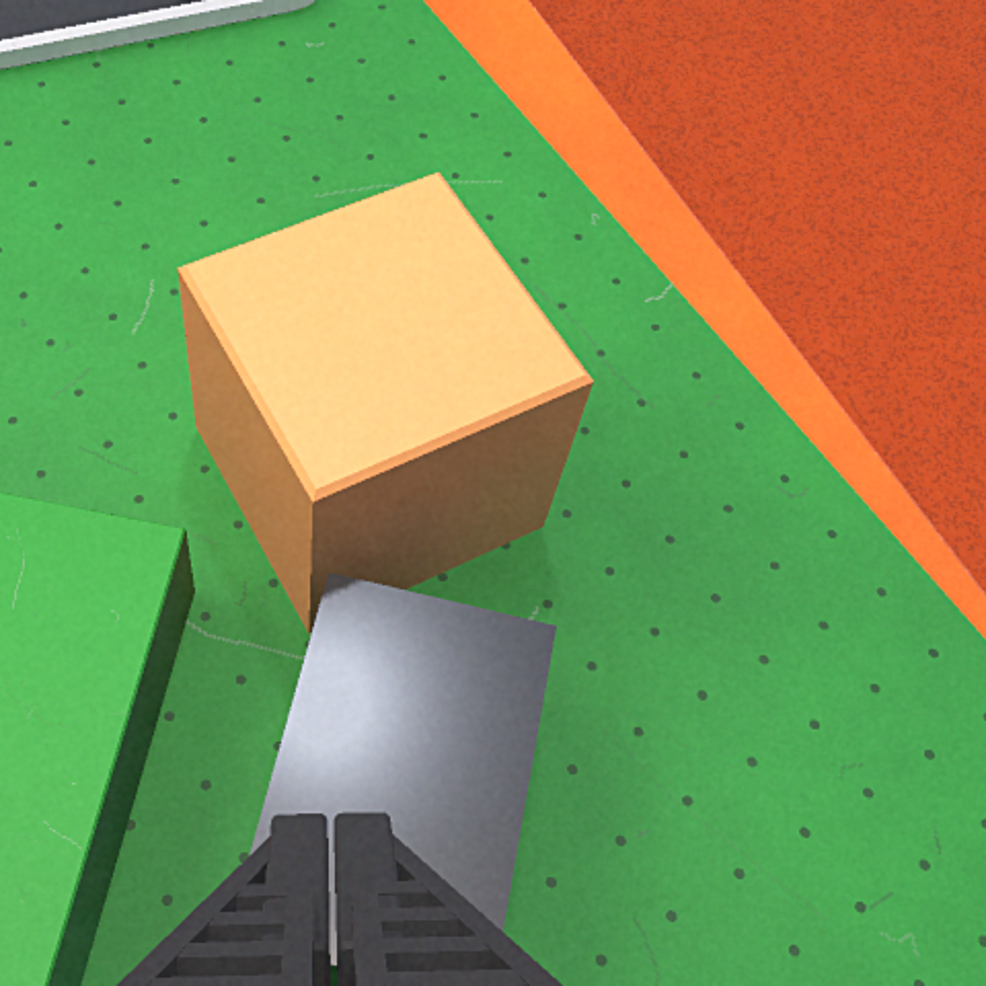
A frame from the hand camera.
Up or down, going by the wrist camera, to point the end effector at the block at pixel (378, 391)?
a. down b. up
b.
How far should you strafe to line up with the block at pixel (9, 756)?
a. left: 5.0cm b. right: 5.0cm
a.
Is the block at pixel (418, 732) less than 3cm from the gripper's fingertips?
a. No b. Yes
a.
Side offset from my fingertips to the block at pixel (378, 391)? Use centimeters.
Right: 0.8cm
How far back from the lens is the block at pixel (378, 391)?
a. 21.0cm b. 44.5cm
a.
